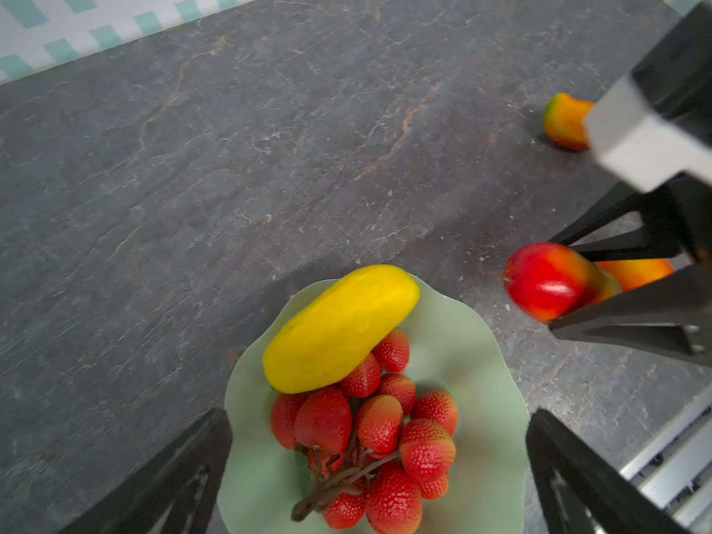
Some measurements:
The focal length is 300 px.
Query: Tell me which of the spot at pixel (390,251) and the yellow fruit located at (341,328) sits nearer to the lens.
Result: the yellow fruit located at (341,328)
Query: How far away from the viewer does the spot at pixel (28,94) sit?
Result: 16.0 in
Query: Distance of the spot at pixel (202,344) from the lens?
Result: 12.0 in
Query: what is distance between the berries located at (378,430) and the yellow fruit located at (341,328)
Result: 2.9 in
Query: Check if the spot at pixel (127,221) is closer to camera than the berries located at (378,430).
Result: nope
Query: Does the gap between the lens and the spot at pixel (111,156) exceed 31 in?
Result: nope
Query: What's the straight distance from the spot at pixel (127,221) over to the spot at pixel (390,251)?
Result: 11.6 in
